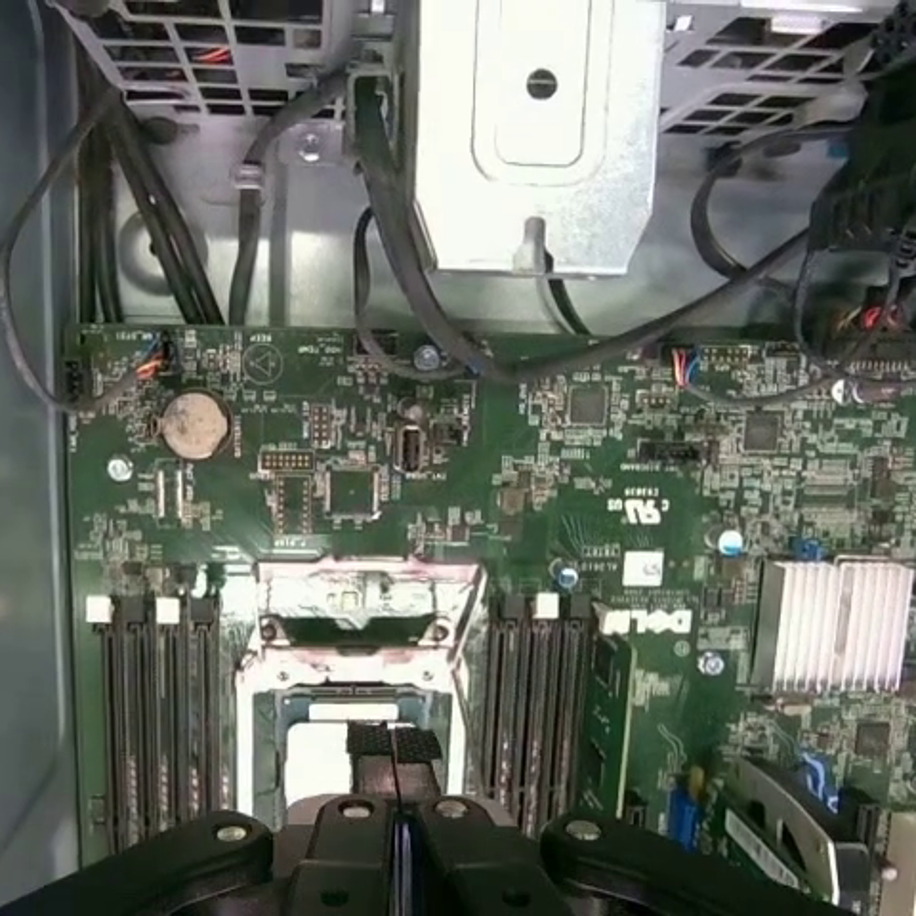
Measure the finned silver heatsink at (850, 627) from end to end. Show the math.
True size ≈ 4.6 cm
Endpoints: (759, 622), (905, 631)
Size in pixels = √((905 − 759)² + (631 − 622)²) = 146 px
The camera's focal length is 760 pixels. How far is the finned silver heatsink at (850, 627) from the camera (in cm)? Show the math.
Distance = focal length × true size / size in pixels = 760 × 4.6 / 146 = 23.9 cm
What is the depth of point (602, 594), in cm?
25.0
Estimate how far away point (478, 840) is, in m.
0.104
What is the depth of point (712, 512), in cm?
24.8
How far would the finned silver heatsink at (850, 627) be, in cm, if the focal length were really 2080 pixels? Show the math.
Distance = focal length × true size / size in pixels = 2080 × 4.6 / 146 = 65.5 cm
